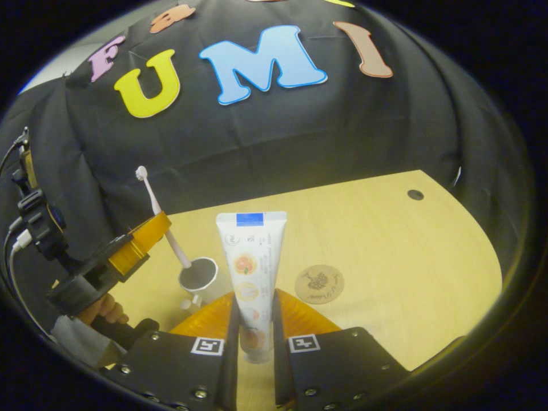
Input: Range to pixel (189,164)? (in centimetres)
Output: 63.2 cm.
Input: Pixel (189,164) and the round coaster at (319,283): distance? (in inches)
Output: 24.6 in.
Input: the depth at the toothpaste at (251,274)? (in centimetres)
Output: 10.2 cm.
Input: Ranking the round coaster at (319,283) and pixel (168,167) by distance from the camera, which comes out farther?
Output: Pixel (168,167).
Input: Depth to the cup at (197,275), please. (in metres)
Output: 0.283 m.
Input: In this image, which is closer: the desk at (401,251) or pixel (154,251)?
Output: The desk at (401,251).
